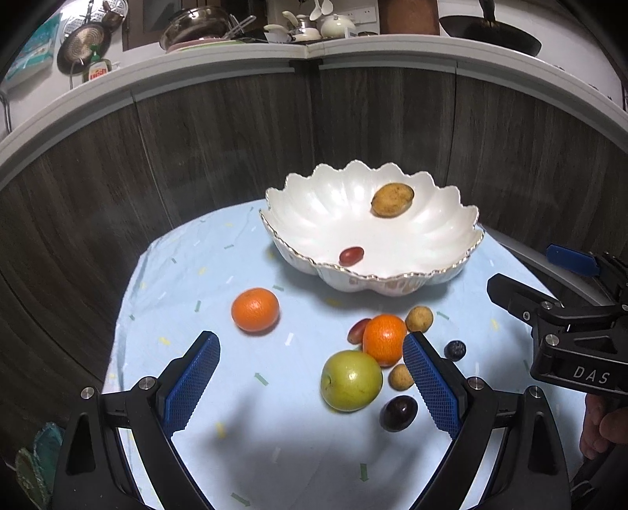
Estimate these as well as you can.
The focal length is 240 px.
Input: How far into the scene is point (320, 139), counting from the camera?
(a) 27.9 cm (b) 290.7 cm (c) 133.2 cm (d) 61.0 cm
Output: (d)
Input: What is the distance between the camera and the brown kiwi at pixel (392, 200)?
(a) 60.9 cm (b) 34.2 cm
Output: (b)
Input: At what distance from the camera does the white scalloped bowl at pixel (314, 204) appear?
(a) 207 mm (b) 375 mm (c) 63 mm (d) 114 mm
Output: (b)
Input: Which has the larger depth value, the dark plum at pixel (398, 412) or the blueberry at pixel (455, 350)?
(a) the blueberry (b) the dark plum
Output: (a)
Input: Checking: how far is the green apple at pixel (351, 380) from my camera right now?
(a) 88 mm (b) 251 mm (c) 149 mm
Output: (c)
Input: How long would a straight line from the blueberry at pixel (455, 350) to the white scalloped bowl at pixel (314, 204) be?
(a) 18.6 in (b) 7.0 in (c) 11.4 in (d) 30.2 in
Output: (c)
